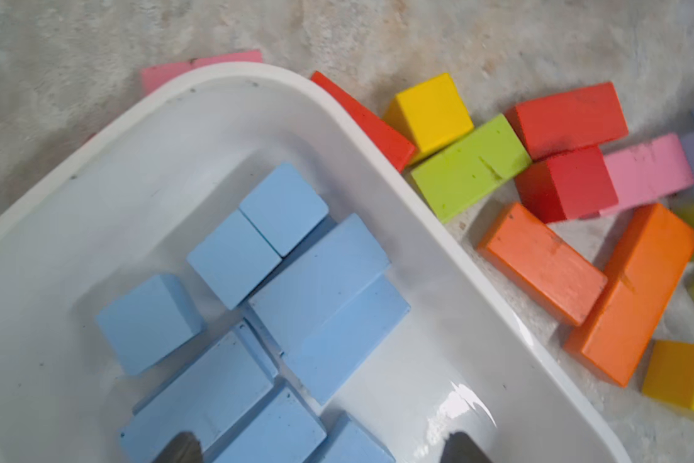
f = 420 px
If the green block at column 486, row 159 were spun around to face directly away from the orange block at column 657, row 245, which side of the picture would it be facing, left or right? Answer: left
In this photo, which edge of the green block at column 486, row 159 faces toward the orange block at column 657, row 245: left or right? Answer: right
